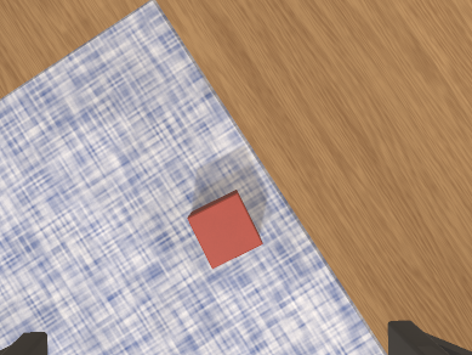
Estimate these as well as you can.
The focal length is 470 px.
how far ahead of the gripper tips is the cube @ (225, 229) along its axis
Close to 14.2 centimetres.
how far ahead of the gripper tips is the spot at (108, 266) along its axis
Close to 17.5 centimetres.
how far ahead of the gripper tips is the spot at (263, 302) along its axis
Close to 17.2 centimetres.
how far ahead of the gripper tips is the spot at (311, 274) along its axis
Close to 17.1 centimetres.
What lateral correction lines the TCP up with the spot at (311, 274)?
My estimate is 6.0 centimetres to the right.
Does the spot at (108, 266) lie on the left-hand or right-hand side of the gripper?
left
